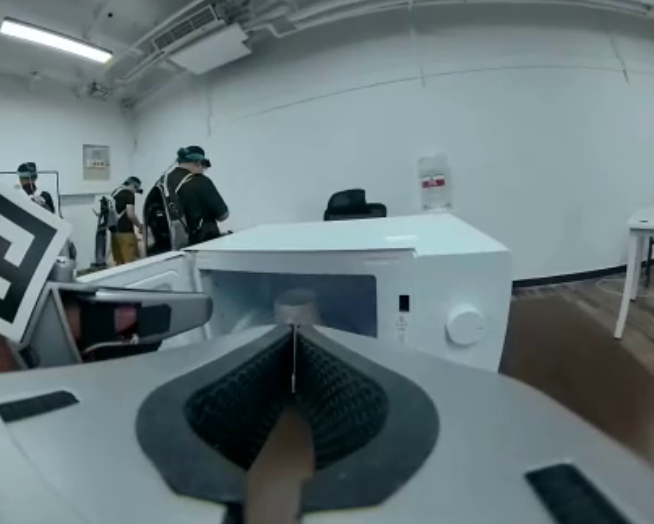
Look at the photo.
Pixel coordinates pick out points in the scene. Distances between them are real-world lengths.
Q1. distance between the point at (x=111, y=41) and the point at (x=294, y=28)?
A1. Straight line: 7.4 ft.

Q2. distance between the point at (x=302, y=143) and the point at (x=96, y=357)?
A2. Straight line: 8.7 ft.

Q3. distance between the point at (x=395, y=326) and the point at (x=101, y=140)?
A3. Straight line: 15.2 ft.

